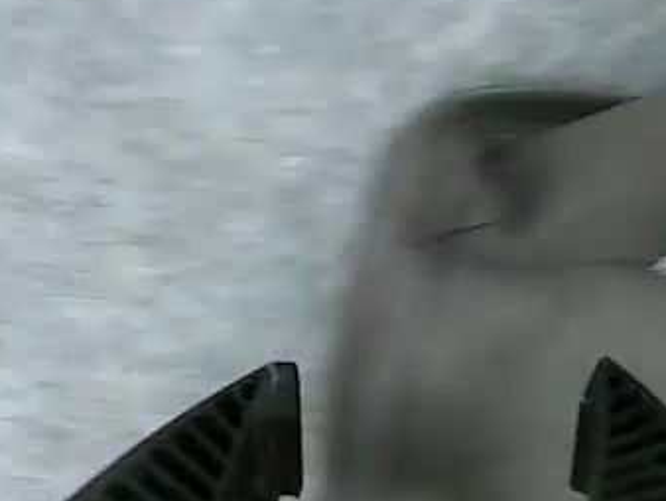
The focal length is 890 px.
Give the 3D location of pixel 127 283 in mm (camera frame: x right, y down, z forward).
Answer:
(-44, 7, 192)

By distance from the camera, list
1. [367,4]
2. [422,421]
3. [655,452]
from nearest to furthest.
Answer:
1. [655,452]
2. [367,4]
3. [422,421]

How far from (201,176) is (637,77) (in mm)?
86

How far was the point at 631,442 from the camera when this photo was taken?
4.23 inches

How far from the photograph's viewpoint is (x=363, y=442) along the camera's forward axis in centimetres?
20.2

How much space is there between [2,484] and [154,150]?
10.2cm

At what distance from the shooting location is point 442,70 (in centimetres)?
16.8

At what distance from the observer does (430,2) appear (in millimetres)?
162

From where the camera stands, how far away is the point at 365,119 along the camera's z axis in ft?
0.567

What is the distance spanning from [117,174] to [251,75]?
0.034m

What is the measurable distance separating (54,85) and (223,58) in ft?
0.108

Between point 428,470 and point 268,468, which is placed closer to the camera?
point 268,468

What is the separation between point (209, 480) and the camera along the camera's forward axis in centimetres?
10.5

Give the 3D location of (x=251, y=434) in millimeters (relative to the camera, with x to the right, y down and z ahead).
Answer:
(-11, 24, 116)

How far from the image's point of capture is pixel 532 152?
167mm

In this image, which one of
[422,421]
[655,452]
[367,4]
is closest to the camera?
[655,452]

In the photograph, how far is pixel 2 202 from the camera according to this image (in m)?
0.183

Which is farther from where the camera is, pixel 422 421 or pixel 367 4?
pixel 422 421

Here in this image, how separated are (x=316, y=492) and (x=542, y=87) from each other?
111mm

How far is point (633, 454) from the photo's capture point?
10.5 centimetres

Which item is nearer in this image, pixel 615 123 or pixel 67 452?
pixel 615 123

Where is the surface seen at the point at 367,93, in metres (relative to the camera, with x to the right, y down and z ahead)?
(0.007, -0.030, 0.170)
